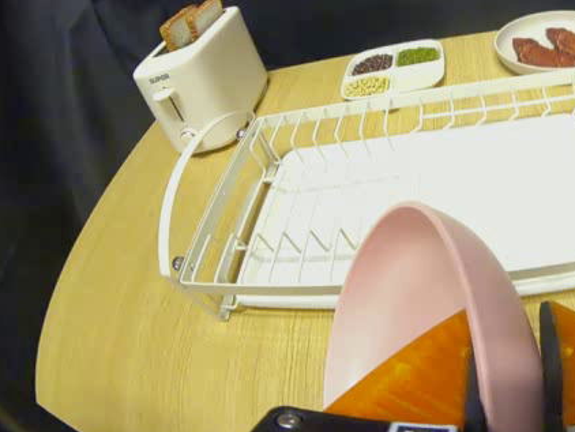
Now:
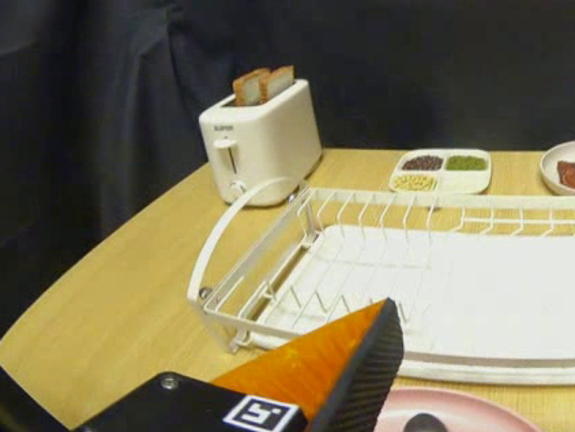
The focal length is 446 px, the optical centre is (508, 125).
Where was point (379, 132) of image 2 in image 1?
[321, 42]
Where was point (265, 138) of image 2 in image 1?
[203, 77]
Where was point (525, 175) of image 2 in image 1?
[480, 58]
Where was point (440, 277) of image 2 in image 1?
[410, 184]
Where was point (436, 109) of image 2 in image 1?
[376, 7]
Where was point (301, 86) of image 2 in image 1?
[231, 13]
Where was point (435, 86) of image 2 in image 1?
out of view
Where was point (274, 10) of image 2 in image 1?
out of view
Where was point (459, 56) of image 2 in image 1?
out of view
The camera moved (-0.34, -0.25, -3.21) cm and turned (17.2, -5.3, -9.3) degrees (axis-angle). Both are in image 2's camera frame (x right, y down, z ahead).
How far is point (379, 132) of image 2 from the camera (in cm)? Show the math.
Match in image 1: (321, 42)
Lens distortion: too large to triangulate
Depth by eye ≈ 86.4 cm
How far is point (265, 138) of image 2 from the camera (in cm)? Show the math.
Match in image 1: (203, 77)
Lens distortion: too large to triangulate
Depth by eye ≈ 53.5 cm
